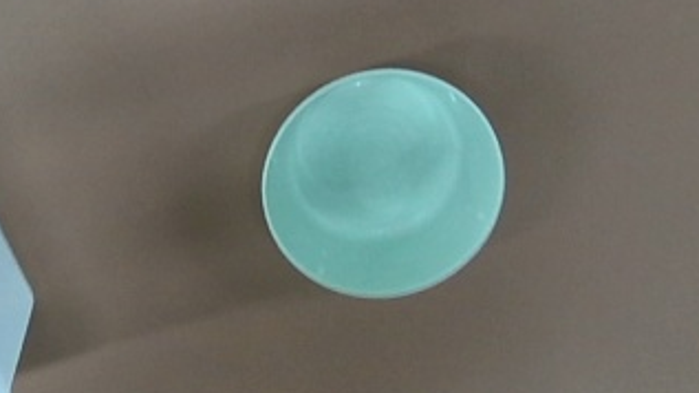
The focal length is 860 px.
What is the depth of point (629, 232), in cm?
48.8
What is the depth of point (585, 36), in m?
0.44
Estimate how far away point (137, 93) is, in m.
0.44
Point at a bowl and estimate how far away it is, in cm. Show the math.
Position in the image: (386, 173)
Edges: (263, 183), (503, 183)
Span in the image = 503 − 263 = 240 px
Actual span ≈ 12.4 cm
Depth = focal length × actual span ÷ span in the image = 860 × 12.4 ÷ 240 = 44.4 cm
